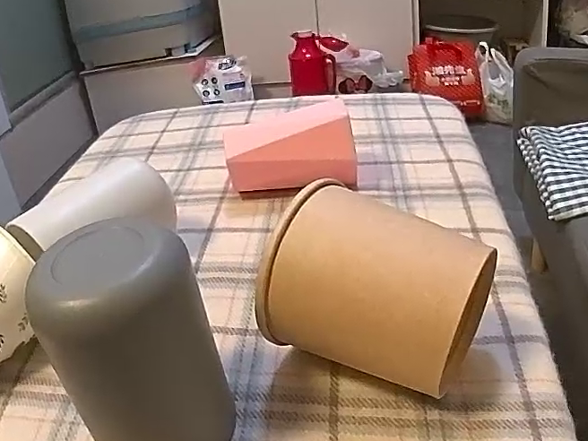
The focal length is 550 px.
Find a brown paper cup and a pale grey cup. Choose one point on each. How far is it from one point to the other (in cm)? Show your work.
Brown paper cup: pixel (362, 285), depth ≈ 22.9 cm
Pale grey cup: pixel (113, 298), depth ≈ 18.3 cm
Difference in the image plane ≈ 9.0 cm
Depth difference = 22.9 - 18.3 = 4.6 cm
Straight-line distance = √(difference in the image plane² + depth difference²) = √(9.0² + 4.6²) = 10.1 cm
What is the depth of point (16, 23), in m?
1.517
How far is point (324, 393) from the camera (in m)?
0.271
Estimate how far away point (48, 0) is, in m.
1.669
